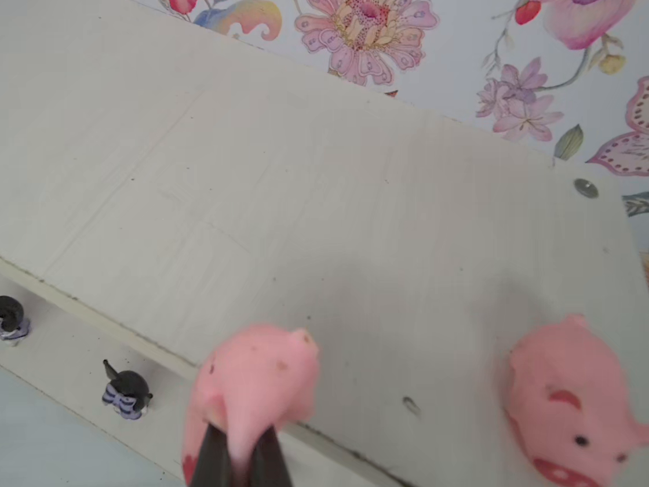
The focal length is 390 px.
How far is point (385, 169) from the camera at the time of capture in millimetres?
218

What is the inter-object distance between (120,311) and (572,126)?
1.687 ft

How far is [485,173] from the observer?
0.239 m

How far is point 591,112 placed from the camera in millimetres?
478

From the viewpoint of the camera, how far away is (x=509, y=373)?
0.170 metres

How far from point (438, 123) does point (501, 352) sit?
136 millimetres

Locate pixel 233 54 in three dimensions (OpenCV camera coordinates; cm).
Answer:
(-6.0, -11.7, 24.3)

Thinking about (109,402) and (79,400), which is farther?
(79,400)

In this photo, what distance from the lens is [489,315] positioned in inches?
7.21

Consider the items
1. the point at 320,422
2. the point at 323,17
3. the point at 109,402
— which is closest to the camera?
the point at 320,422

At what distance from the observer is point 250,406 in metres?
0.084

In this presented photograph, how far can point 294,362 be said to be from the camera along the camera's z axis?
96 millimetres

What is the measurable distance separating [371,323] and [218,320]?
2.36 inches

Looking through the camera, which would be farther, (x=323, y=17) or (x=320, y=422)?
(x=323, y=17)

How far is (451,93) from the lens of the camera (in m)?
0.494

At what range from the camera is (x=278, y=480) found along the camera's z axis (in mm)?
74

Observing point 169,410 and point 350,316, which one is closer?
point 350,316

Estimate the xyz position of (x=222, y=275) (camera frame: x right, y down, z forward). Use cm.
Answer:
(-4.2, 1.2, 15.3)

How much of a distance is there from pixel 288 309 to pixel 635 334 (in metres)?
0.148

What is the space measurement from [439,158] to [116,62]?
0.196m

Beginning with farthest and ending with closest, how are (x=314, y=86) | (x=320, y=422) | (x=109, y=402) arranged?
1. (x=109, y=402)
2. (x=314, y=86)
3. (x=320, y=422)

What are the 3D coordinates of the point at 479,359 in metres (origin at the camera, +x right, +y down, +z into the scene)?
(0.056, 0.040, 0.169)

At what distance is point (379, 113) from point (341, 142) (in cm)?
4.1
